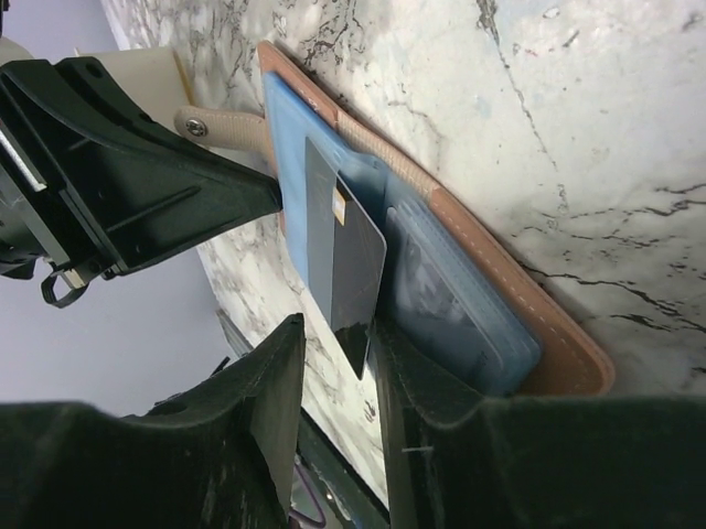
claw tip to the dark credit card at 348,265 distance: 2.1 cm
